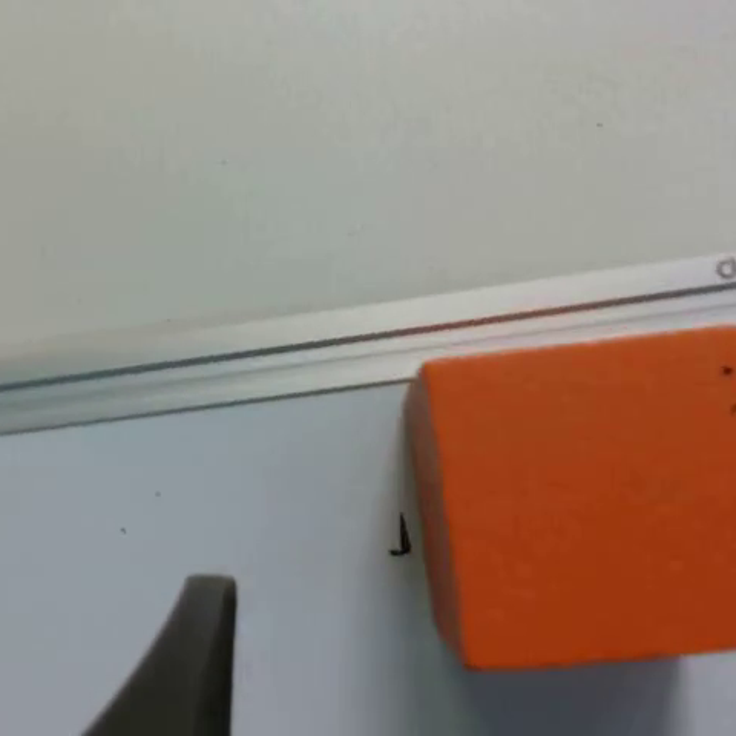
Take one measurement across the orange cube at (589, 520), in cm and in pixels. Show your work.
Actual span ≈ 4.8 cm
Edge pixels: (571, 345), (604, 661)
Apparent span = √((604 - 571)² + (661 - 345)²) = 318 px
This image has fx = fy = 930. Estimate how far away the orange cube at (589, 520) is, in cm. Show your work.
Distance from the camera = focal length · actual span / apparent span = 930 · 4.8 / 318 = 14.0 cm
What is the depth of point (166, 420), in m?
0.204
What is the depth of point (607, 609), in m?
0.142
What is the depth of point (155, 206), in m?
0.213
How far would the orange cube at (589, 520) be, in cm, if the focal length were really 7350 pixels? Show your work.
Distance from the camera = focal length · actual span / apparent span = 7350 · 4.8 / 318 = 110.9 cm
